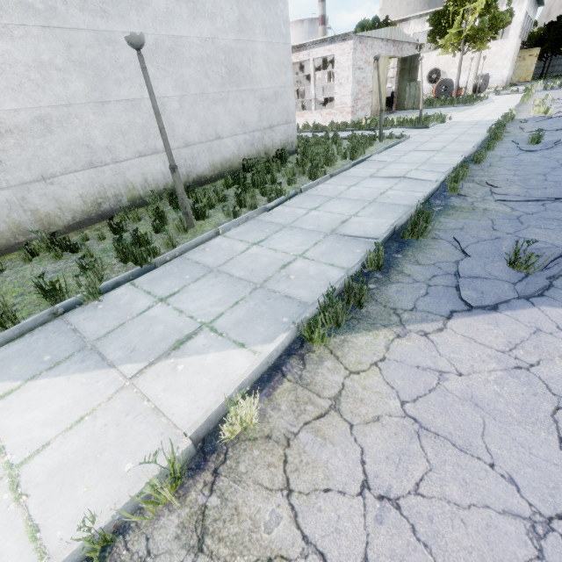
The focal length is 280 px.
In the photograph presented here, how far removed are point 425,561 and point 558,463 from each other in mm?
1168

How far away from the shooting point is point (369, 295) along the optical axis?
3572mm

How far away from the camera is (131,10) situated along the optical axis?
265 inches

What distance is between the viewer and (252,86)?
1007cm

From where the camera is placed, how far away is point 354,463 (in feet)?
6.66

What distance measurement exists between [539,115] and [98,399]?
71.1 feet

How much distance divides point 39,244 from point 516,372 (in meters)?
8.07

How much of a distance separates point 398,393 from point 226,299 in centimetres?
242

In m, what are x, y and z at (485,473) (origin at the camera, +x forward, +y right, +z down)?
(1.90, 1.38, 1.30)

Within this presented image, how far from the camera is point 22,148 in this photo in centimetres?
592

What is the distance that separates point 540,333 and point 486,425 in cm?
138

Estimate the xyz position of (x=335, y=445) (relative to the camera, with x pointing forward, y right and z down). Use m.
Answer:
(2.15, 0.42, 1.26)

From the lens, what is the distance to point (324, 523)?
1.76 meters

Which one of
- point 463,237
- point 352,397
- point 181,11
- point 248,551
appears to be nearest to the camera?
point 248,551

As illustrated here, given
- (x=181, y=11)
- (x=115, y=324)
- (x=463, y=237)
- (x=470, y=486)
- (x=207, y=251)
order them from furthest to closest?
(x=181, y=11), (x=207, y=251), (x=463, y=237), (x=115, y=324), (x=470, y=486)

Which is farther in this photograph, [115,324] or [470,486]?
[115,324]

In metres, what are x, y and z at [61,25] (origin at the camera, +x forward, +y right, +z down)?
(5.88, -4.60, -5.34)

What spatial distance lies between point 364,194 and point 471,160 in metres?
4.30

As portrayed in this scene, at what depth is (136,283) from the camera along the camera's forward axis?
4539 millimetres

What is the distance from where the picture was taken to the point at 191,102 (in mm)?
8492

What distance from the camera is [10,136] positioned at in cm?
574

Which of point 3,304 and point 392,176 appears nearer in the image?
point 3,304

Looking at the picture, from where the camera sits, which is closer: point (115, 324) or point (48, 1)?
point (115, 324)
